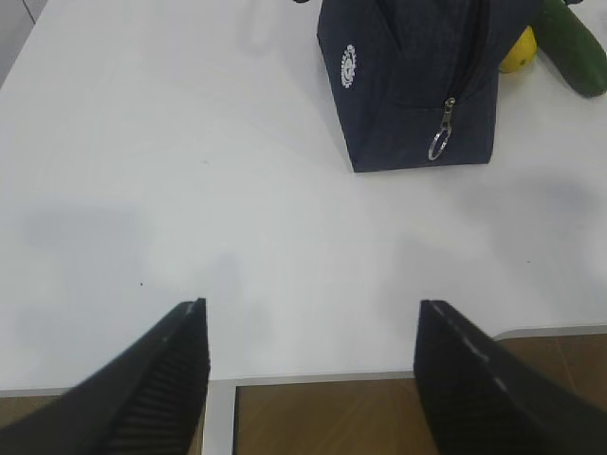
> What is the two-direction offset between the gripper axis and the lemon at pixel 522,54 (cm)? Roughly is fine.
21 cm right, 5 cm up
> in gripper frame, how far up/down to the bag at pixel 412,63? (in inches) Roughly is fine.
2 in up
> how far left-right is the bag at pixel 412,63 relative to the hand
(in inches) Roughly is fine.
3 in right
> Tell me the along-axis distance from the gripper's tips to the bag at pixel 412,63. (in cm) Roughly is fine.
24 cm
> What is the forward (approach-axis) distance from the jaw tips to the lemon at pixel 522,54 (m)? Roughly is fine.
0.39 m
